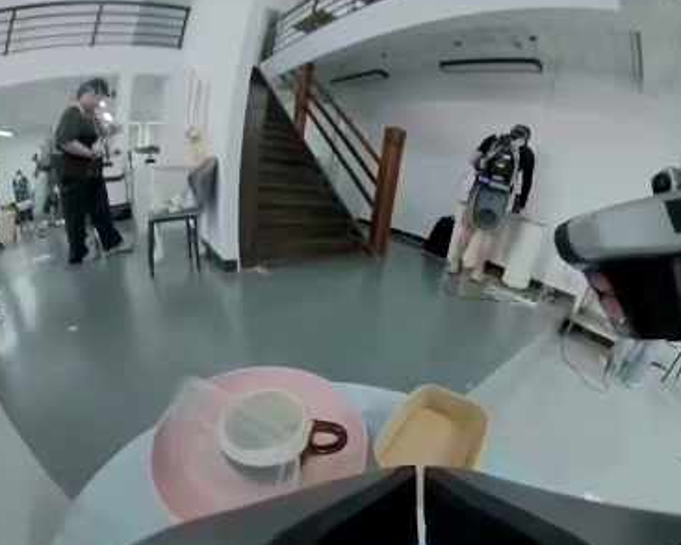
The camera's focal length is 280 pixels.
I'd like the distance from the camera to the surface at [578, 101].

2.10 m.

How far is the surface at [325, 251] from where the picture was taken?

2.81 m.

What's the straight distance from the surface at [422, 304] over to the surface at [325, 251]?

1.18 m.

